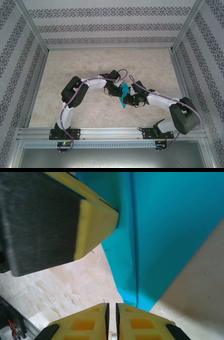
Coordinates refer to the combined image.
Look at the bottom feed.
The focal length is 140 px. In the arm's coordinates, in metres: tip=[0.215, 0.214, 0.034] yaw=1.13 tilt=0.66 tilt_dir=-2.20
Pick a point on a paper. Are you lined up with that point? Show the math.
Paper: at (168, 224)
Going straight down, the gripper lands at: (131, 293)
Offset right in the image ≈ 0.022 m
Offset up in the image ≈ 0.056 m
Image right, in the arm's axes = (cos(yaw), sin(yaw)) = (cos(1.13), sin(1.13)) = (0.427, 0.904)
Image up, in the arm's axes = (-sin(yaw), cos(yaw)) = (-0.904, 0.427)
Move = offset right · image right + offset up · image up = 0.022 · (0.427, 0.904) + 0.056 · (-0.904, 0.427) = (-0.041, 0.044) m
New position = tip + move = (0.215, 0.214) + (-0.041, 0.044) = (0.174, 0.258) m
Length of the move = √((-0.041)² + 0.044²) = 0.060 m
Lined up (within 0.02 m)? 0.060 ≥ 0.02, so no
